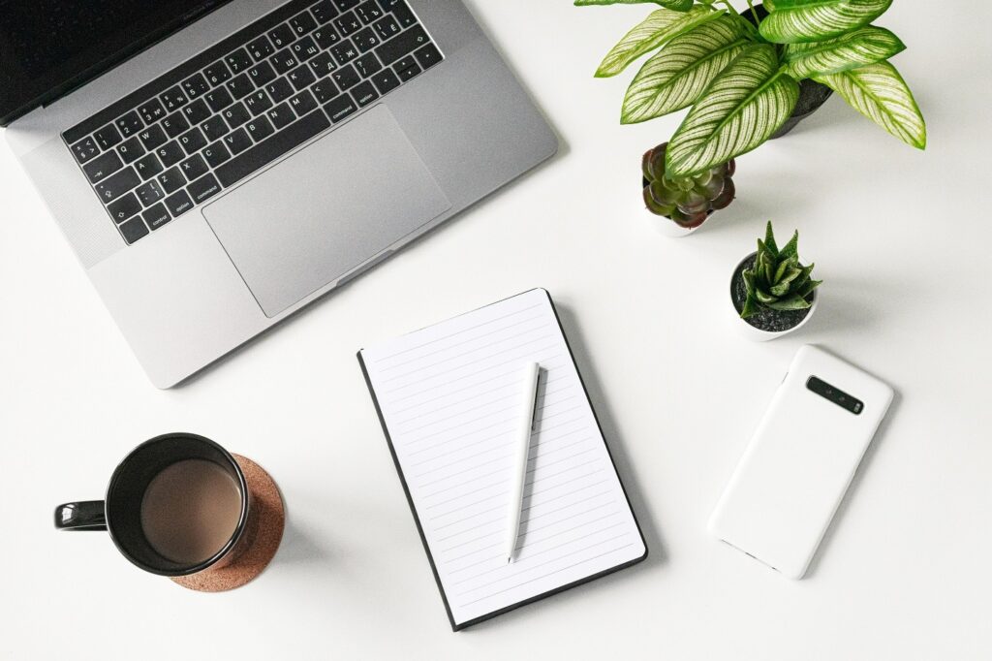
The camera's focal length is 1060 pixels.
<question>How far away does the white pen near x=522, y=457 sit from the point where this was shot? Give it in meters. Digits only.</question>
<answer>0.740</answer>
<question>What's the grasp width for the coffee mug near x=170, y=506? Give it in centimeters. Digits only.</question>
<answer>9.3</answer>
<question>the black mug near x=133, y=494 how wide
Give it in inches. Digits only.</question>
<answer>3.4</answer>
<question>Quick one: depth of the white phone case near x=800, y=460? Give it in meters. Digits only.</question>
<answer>0.748</answer>
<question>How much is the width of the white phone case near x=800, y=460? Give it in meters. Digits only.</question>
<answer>0.075</answer>
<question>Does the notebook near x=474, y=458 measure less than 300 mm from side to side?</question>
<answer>yep</answer>
